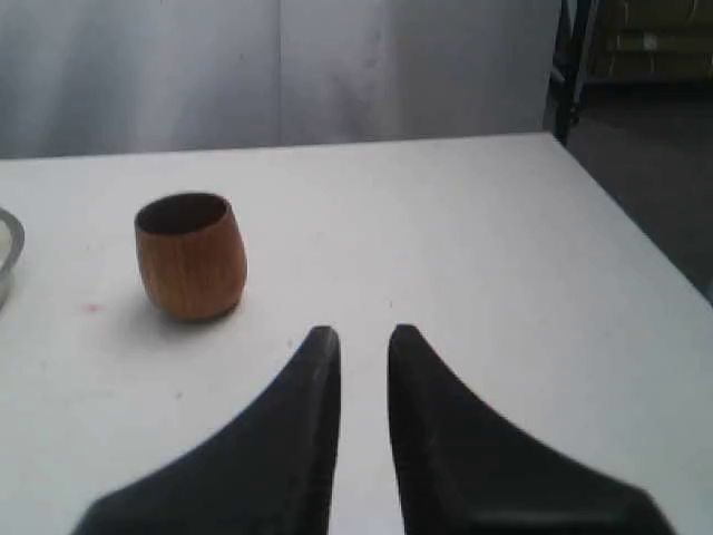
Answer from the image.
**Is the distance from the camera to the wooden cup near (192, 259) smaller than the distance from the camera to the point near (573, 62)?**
Yep.

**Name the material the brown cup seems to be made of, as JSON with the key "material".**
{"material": "wood"}

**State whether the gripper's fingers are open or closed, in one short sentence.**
The gripper's fingers are open.

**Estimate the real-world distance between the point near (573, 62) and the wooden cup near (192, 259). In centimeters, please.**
79.1 centimeters.

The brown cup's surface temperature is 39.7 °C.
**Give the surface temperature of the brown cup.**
39.7 °C

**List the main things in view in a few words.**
Brown cup, white table, rim of a round object, black gripper fingers

